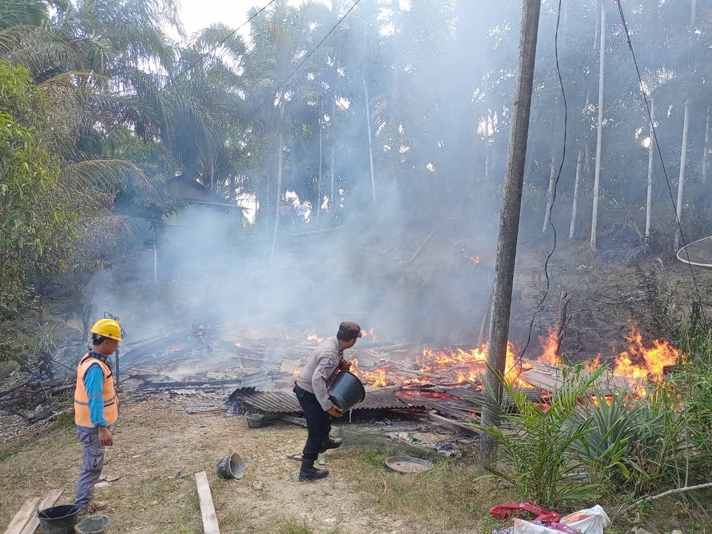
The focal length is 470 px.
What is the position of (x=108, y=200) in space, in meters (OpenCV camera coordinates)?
(-6.68, -1.80, 12.61)

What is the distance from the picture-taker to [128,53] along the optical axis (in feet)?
51.4

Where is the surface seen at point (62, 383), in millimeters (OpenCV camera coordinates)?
(-6496, 2574, 10296)

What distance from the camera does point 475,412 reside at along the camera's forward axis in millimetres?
7475

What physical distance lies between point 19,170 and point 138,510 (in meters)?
3.93

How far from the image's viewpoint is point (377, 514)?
14.8 feet

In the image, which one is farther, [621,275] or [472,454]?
[621,275]

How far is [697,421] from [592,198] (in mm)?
22127

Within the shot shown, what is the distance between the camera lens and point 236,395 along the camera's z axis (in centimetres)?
863

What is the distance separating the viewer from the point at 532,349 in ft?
45.5

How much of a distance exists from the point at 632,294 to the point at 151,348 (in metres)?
14.6

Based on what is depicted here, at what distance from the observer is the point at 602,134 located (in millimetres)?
23779

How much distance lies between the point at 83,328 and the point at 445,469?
1310cm

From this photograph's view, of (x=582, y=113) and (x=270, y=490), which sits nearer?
(x=270, y=490)

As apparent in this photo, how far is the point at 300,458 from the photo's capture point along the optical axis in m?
5.93

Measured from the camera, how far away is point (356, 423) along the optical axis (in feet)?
24.1

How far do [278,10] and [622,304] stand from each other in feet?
66.6

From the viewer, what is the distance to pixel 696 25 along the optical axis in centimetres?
1644

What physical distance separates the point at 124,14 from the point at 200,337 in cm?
1114

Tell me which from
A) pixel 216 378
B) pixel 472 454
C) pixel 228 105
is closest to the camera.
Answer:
pixel 472 454

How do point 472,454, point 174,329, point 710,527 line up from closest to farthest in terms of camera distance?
1. point 710,527
2. point 472,454
3. point 174,329

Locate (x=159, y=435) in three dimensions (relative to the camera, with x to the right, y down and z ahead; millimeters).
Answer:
(-2964, 2542, 7058)

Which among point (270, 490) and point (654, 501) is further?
point (270, 490)
